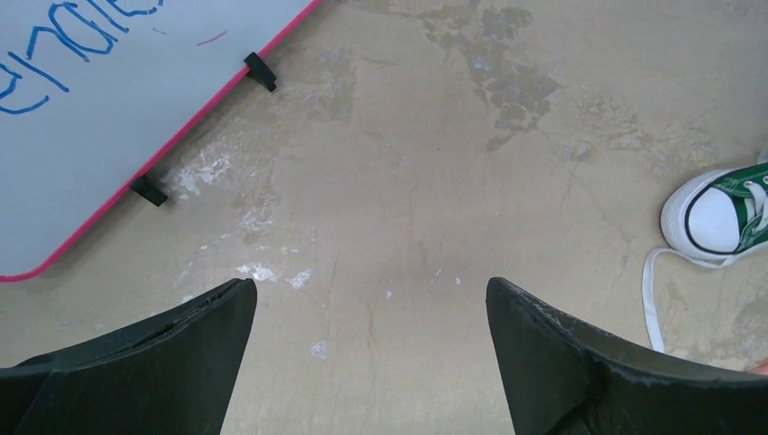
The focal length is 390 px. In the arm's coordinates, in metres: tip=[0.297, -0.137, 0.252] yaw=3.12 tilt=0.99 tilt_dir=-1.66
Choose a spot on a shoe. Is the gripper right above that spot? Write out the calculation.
Shoe: pixel (715, 208)
Going straight down, the gripper lands at: (354, 285)
Gap right in the image ≈ 0.363 m
Gap up in the image ≈ 0.076 m
Image right, in the arm's axes = (cos(yaw), sin(yaw)) = (cos(3.12), sin(3.12)) = (-1.000, 0.022)
Image up, in the arm's axes = (-sin(yaw), cos(yaw)) = (-0.022, -1.000)
Move = gap right × image right + gap up × image up = 0.363 × (-1.000, 0.022) + 0.076 × (-0.022, -1.000) = (-0.365, -0.068) m
Goal = tip + move = (0.297, -0.137) + (-0.365, -0.068) = (-0.068, -0.205) m
Distance to move = √((-0.365)² + (-0.068)²) = 0.371 m
Lined up (within 0.02 m)? 0.371 ≥ 0.02, so no
